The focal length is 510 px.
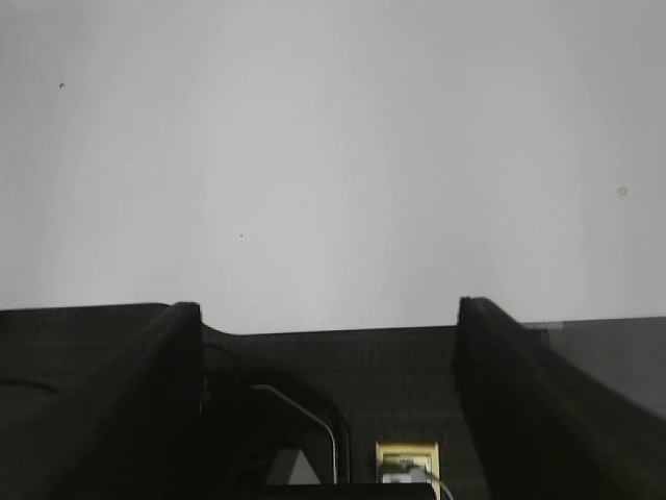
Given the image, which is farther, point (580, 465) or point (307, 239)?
point (307, 239)

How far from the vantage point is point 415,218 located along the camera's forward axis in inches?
14.77

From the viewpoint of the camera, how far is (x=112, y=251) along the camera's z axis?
14.85 inches

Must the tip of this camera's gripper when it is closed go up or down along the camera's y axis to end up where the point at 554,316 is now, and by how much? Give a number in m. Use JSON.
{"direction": "down", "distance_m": 0.034}

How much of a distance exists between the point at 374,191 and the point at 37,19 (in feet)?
0.99

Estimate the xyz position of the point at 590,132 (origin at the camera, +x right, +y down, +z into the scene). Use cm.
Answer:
(18.7, -7.2, 37.7)

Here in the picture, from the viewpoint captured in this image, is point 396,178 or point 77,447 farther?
point 396,178

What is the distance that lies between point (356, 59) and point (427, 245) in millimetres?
152

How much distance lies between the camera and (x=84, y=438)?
0.226 feet

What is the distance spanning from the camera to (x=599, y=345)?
18.96 inches

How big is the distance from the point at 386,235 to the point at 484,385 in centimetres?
27.4

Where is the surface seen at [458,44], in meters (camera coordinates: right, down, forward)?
(0.093, -0.142, 0.391)

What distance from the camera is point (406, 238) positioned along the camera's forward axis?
14.72 inches

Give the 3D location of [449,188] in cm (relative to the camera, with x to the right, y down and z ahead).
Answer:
(8.4, -3.2, 37.7)

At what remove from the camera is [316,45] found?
396 millimetres

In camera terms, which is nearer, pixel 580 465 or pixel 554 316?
pixel 580 465

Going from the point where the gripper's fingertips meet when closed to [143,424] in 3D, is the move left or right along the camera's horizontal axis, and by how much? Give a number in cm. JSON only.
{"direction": "left", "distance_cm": 3.1}

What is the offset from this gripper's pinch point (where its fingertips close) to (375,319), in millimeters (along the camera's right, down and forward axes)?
(29, 38, 245)

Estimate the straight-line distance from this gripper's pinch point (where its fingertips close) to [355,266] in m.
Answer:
0.25

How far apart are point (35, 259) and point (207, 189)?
0.439 feet

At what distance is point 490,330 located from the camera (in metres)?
0.10

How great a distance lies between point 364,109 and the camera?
1.272 ft

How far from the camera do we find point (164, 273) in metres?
0.38

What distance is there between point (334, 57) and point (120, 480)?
1.186ft

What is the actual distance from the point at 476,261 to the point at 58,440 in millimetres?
330
